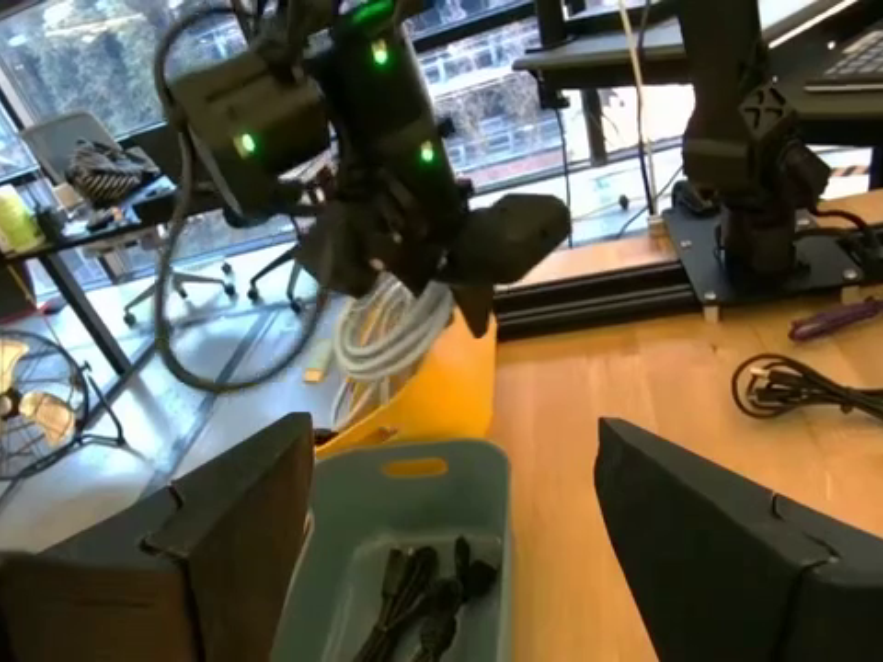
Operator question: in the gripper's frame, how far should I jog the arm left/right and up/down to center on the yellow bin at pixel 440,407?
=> Right by 2.2 cm / down by 14.4 cm.
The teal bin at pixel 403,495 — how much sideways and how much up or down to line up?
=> Left by 0.5 cm / down by 19.3 cm.
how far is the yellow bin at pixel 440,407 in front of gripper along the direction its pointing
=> 30.0 cm.
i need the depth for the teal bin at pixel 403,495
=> 42.0 cm.
